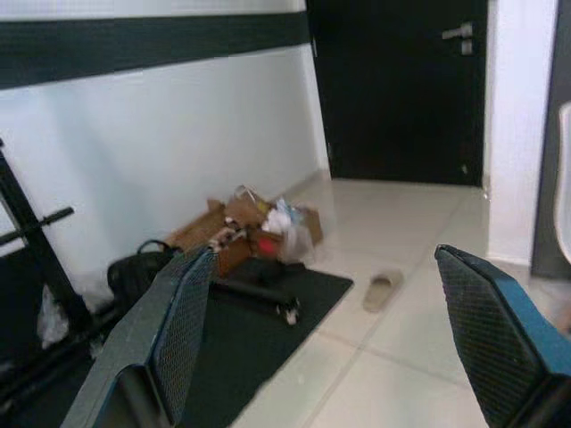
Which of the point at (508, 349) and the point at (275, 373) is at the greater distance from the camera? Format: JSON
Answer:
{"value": "point at (275, 373)"}
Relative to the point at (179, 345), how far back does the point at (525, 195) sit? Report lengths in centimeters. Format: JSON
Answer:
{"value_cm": 106.0}
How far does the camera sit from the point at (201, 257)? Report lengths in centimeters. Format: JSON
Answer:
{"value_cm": 10.2}
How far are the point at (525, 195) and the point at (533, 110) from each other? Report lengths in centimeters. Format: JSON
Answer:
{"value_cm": 26.4}
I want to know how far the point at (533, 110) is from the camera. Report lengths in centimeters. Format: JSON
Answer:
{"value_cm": 104.8}
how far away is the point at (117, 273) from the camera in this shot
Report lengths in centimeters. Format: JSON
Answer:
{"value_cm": 122.4}
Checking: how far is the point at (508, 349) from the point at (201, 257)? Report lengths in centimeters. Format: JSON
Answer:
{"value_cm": 7.6}
